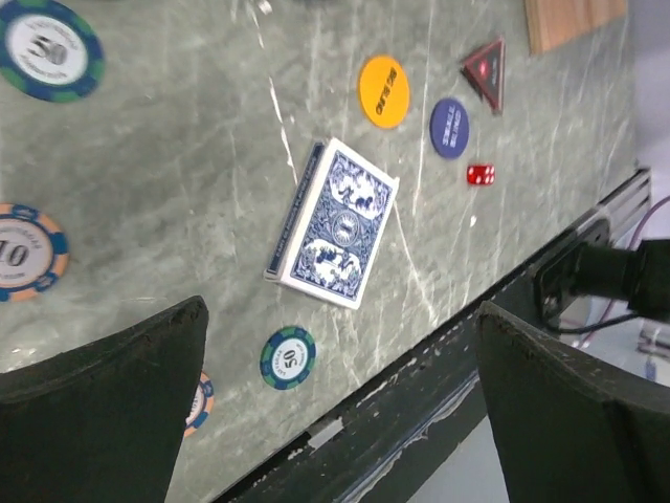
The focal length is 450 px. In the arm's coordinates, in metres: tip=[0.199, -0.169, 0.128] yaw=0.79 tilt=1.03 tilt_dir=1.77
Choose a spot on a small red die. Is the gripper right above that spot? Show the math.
Small red die: pixel (482, 172)
Spot straight below the gripper: (193, 270)
Gap right in the picture ≈ 0.248 m
Gap up in the picture ≈ 0.065 m
Picture right, in the arm's axes = (cos(yaw), sin(yaw)) = (cos(0.79), sin(0.79)) = (0.704, 0.710)
Picture up, in the arm's axes = (-sin(yaw), cos(yaw)) = (-0.710, 0.704)
Move = gap right × picture right + gap up × picture up = 0.248 × (0.704, 0.710) + 0.065 × (-0.710, 0.704) = (0.128, 0.222) m
Goal = tip + move = (0.199, -0.169) + (0.128, 0.222) = (0.327, 0.053) m
Length of the move = √(0.128² + 0.222²) = 0.256 m
Lined up (within 0.02 m)? 0.256 ≥ 0.02, so no
